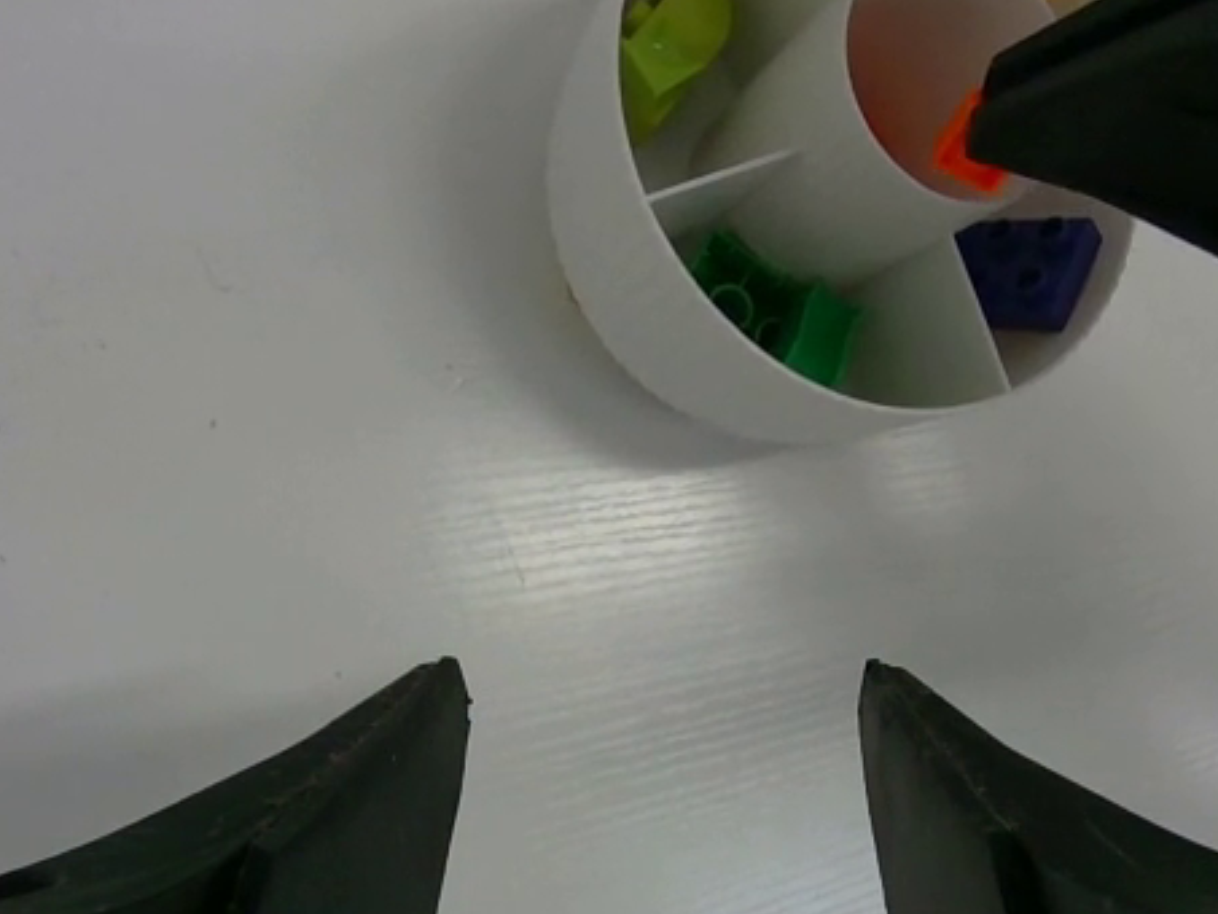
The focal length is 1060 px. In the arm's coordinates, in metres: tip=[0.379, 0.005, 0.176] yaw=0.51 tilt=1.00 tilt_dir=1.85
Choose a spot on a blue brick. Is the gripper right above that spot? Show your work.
Blue brick: pixel (1033, 264)
Spot straight below the gripper: (482, 671)
Offset right in the picture ~ 0.133 m
Offset up in the picture ~ 0.109 m
Picture right, in the arm's axes = (cos(yaw), sin(yaw)) = (cos(0.51), sin(0.51)) = (0.873, 0.488)
Picture up, in the arm's axes = (-sin(yaw), cos(yaw)) = (-0.488, 0.873)
Move = offset right * picture right + offset up * picture up = 0.133 * (0.873, 0.488) + 0.109 * (-0.488, 0.873) = (0.063, 0.160) m
New position = tip + move = (0.379, 0.005) + (0.063, 0.160) = (0.442, 0.165) m
Distance to move = sqrt(0.063**2 + 0.160**2) = 0.172 m
Lined up (within 0.02 m)? 0.172 >= 0.02, so no
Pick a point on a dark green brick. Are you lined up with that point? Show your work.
Dark green brick: pixel (778, 315)
Spot straight below the gripper: (482, 671)
Offset right in the picture ~ 0.074 m
Offset up in the picture ~ 0.100 m
Picture right, in the arm's axes = (cos(yaw), sin(yaw)) = (cos(0.51), sin(0.51)) = (0.873, 0.488)
Picture up, in the arm's axes = (-sin(yaw), cos(yaw)) = (-0.488, 0.873)
Move = offset right * picture right + offset up * picture up = 0.074 * (0.873, 0.488) + 0.100 * (-0.488, 0.873) = (0.016, 0.123) m
New position = tip + move = (0.379, 0.005) + (0.016, 0.123) = (0.395, 0.128) m
Distance to move = sqrt(0.016**2 + 0.123**2) = 0.124 m
Lined up (within 0.02 m)? 0.124 >= 0.02, so no
